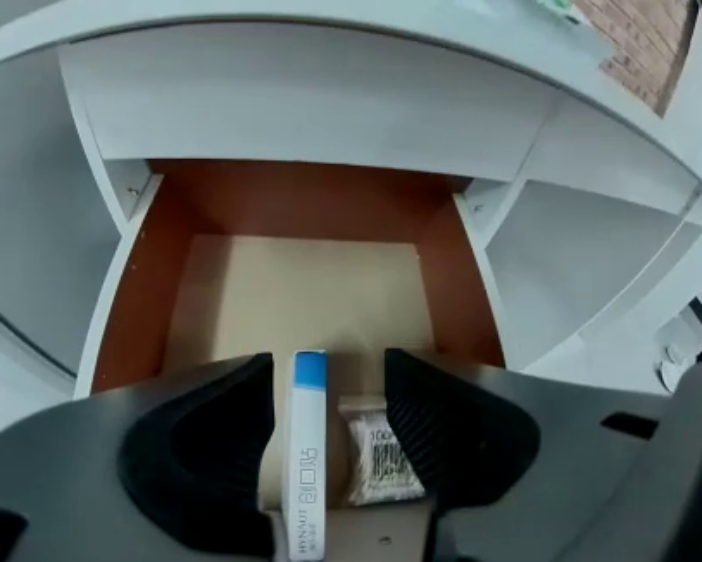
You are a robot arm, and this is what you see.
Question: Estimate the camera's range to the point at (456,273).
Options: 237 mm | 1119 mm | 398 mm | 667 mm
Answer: 237 mm

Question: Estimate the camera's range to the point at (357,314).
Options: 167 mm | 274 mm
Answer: 274 mm

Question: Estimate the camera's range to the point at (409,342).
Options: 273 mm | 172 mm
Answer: 273 mm

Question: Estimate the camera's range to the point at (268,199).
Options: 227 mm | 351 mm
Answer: 227 mm

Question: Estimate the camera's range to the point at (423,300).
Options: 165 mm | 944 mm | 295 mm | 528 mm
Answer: 295 mm

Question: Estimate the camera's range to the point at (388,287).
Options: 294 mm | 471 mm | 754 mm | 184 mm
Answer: 294 mm

